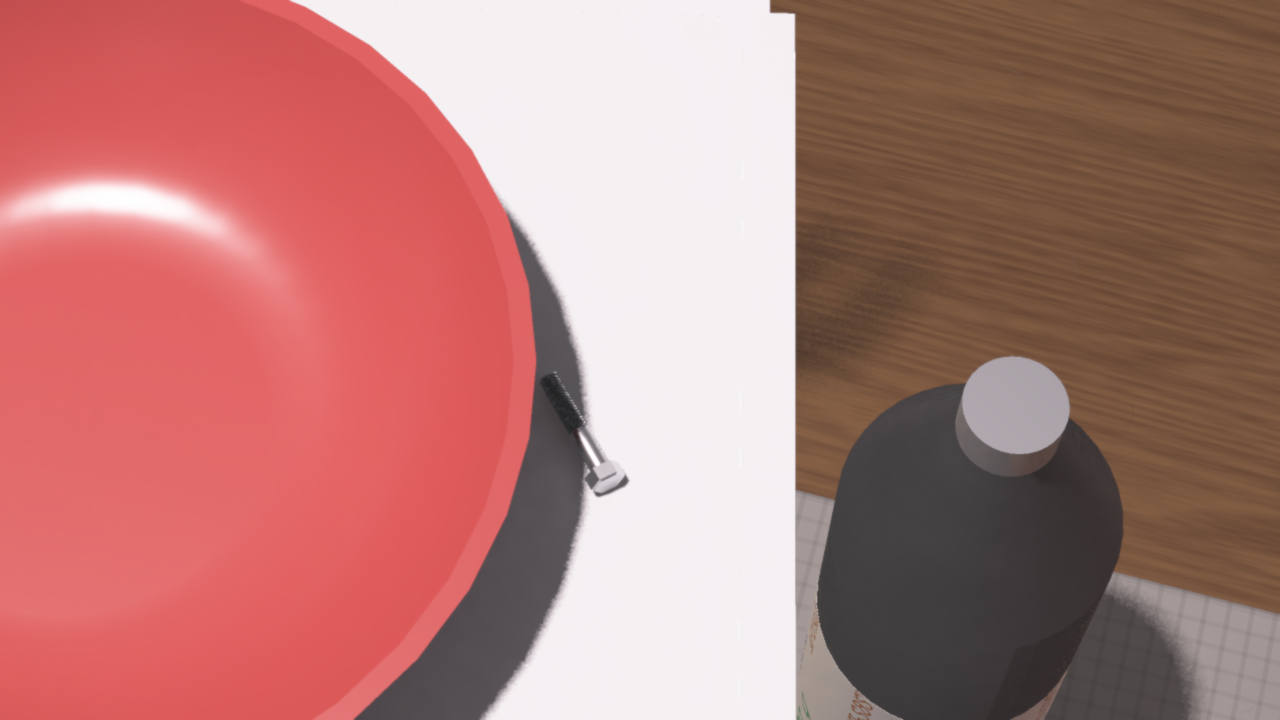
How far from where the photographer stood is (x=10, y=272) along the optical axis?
1.288 ft

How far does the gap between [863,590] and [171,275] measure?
0.456 metres

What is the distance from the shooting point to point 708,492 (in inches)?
15.10

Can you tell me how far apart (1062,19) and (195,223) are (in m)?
1.924

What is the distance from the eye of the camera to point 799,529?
1080 millimetres

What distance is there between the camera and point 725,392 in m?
0.390

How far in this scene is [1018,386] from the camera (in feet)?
2.499

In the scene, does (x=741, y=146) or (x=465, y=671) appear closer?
(x=465, y=671)

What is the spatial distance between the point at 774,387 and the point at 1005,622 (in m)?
0.430

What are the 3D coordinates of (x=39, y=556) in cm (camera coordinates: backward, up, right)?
(-37.3, -2.7, -8.3)

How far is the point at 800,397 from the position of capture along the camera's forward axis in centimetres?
210.1

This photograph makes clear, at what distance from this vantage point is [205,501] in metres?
0.377

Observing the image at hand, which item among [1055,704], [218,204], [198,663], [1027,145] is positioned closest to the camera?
[198,663]

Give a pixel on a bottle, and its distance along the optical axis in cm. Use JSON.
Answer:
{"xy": [961, 555], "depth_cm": 79.1}

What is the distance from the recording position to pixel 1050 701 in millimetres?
908

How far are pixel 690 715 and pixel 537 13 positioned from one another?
0.377 ft

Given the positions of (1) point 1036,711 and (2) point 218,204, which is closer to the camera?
(2) point 218,204

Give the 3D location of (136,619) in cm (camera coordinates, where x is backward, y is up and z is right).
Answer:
(-37.0, -3.5, -6.8)
